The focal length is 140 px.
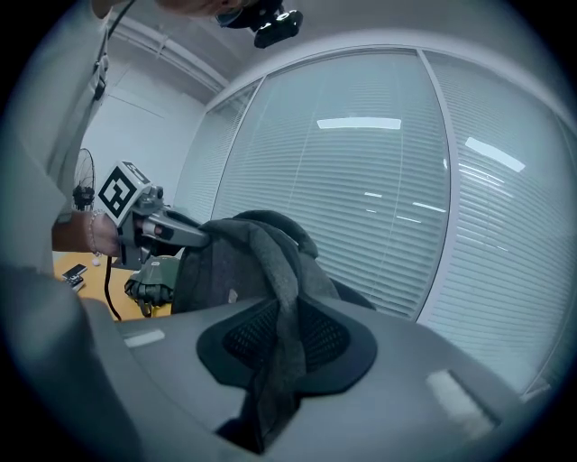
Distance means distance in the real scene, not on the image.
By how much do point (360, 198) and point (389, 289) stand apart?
0.288m

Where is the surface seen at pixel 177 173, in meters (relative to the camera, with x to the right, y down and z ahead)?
(-1.423, -0.701, 1.356)

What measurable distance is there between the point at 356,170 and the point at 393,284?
374 mm

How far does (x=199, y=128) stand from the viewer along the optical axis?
1303 mm

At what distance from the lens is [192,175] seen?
1099 millimetres

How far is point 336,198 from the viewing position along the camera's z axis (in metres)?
0.439

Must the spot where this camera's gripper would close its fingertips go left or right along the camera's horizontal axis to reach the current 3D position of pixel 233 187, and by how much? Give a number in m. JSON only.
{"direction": "left", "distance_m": 0.314}

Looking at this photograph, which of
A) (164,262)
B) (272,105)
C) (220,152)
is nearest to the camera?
(164,262)

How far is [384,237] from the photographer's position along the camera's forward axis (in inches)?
13.86

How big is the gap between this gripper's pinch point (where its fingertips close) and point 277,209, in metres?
0.472

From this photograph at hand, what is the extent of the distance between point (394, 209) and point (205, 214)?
102.4cm

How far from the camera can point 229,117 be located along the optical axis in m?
0.912

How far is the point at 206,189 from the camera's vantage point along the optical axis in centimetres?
88.0

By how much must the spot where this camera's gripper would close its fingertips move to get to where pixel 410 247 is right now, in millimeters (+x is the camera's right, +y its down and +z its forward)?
(347, -1, 203)

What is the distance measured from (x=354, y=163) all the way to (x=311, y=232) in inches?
11.15

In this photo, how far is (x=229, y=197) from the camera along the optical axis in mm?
737

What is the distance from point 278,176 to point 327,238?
34.6cm

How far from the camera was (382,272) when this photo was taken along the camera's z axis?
1.122 ft

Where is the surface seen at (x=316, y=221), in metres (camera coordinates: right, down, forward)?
(0.092, -0.027, 0.466)

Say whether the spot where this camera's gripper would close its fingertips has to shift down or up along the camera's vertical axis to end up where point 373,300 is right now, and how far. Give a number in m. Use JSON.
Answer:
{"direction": "down", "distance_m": 0.161}

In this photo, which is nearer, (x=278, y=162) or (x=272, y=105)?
(x=278, y=162)

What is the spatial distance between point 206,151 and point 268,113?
28.18 inches

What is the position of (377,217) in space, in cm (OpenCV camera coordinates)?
(26.1, -3.4, 36.8)

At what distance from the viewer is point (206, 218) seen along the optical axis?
83.0cm

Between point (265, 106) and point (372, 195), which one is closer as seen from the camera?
point (372, 195)

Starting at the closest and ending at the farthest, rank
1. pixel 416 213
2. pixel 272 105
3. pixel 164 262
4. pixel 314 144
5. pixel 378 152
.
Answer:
pixel 416 213 < pixel 378 152 < pixel 314 144 < pixel 164 262 < pixel 272 105

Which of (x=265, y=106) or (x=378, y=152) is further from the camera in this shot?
(x=265, y=106)
